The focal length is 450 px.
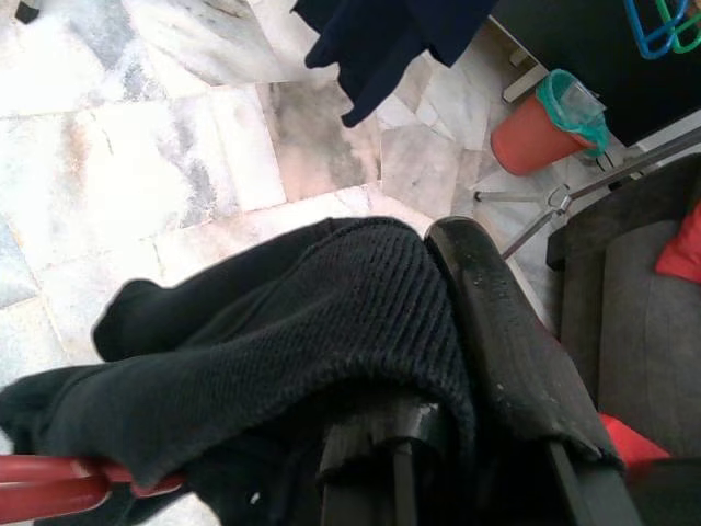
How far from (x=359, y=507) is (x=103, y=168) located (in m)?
0.90

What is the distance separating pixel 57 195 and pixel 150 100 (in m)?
0.27

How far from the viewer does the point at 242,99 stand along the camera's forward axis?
39.83 inches

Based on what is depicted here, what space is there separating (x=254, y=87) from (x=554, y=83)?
34.32 inches

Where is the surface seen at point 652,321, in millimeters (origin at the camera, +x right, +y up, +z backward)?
(647, -135, -942)

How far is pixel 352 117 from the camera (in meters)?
0.99

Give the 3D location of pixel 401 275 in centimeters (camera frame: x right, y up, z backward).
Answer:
(0.8, -0.2, -6.5)

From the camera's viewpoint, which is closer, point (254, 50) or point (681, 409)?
point (681, 409)

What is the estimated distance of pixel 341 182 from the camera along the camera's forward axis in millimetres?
1079

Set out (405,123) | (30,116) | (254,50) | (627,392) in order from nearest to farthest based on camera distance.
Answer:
(30,116)
(627,392)
(254,50)
(405,123)

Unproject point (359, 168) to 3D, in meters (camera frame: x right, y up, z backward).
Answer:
(0.025, 0.229, -1.124)

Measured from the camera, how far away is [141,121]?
2.872 feet

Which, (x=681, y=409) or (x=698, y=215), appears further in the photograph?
(x=698, y=215)

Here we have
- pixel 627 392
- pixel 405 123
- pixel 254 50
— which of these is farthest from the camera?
pixel 405 123

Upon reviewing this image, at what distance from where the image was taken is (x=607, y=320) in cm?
105.3

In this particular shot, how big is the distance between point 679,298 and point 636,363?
0.540 feet

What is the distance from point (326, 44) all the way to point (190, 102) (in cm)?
31.4

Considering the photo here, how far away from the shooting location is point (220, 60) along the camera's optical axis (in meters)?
1.01

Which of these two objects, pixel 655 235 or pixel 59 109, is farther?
pixel 655 235

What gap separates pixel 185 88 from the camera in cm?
94.6

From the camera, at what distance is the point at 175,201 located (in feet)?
2.82

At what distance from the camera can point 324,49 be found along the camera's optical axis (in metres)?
0.91

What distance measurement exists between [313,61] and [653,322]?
0.92 meters
